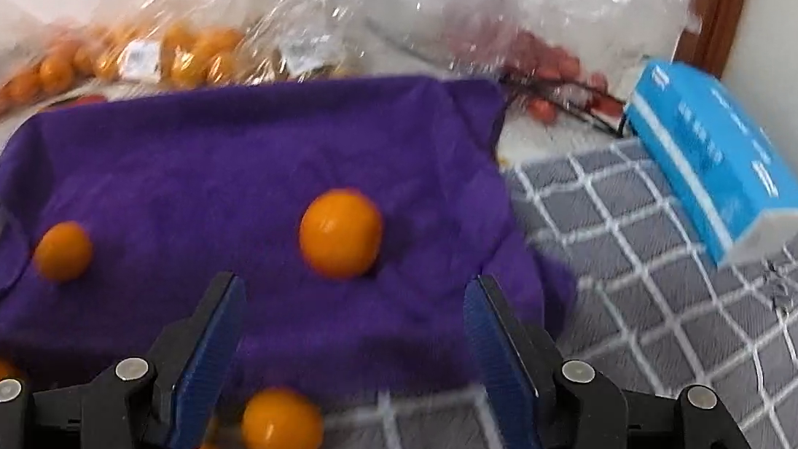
To keep a tool well away from the blue tissue pack seen at (729,212), on which side of the smaller orange seen at (64,251) should it wait, right or left in the image?
1: right
2: left
Answer: 2
With the origin at the smaller orange seen at (64,251) and x increasing to the right in the image, is the blue tissue pack seen at (729,212)'s x coordinate negative or positive?
1: positive
2: negative
Answer: 1
